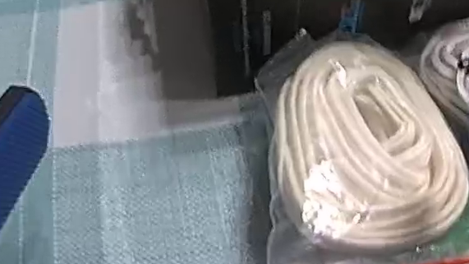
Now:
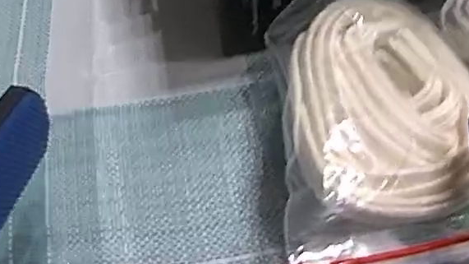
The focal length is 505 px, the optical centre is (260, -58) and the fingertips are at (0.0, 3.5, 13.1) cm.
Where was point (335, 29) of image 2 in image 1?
[318, 77]
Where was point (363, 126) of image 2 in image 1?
[340, 166]
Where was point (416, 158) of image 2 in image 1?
[387, 195]
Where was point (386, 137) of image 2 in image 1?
[361, 177]
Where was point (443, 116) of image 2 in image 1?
[415, 157]
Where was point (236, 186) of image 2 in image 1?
[227, 215]
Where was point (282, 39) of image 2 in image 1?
[270, 84]
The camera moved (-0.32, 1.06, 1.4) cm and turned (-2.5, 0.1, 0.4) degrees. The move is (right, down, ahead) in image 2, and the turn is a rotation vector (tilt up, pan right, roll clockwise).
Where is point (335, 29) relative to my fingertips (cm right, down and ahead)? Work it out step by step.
Same point in image 1: (318, 77)
Lens distortion: too large to triangulate
Depth ≈ 15.0 cm
Right of the camera = (x − centre x) × depth / focal length = (335 − 260) × 15.0 / 505 = 2.2 cm
Down from the camera = (y − centre y) × depth / focal length = (29 − (-58)) × 15.0 / 505 = 2.6 cm
From the fingertips = (right, down, depth) − fingertips = (2.2, 2.6, 15.0) − (0.0, 3.5, 13.1) = (2.2, -0.9, 1.9) cm
Between the fingers? no
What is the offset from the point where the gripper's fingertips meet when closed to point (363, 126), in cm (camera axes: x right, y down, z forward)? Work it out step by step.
Same point in image 1: (340, 166)
Lens distortion: large, but it has little effect on this depth
Corrected for the turn = (340, 166) rotated by (2.5, -0.1, -0.4) degrees = (339, 140)
Disparity in x = 339 − 363 = -24 px
Pixels from centre = 339 − 260 = 79 px
Depth = (focal length × move right − pixels from centre × move ahead) / disparity = (505 × (-0.32) − 79 × 1.4) / (-24) = (-161.6 − 110.6) / (-24) = -272.2 / (-24) = 11.3 cm
Right of the camera ≈ 2.5 cm
Down from the camera ≈ 4.4 cm
From the fingertips = (right, down, depth) − fingertips = (2.5, 4.4, 11.3) − (0.0, 3.5, 13.1) = (2.5, 0.9, -1.8) cm
Between the fingers? maybe
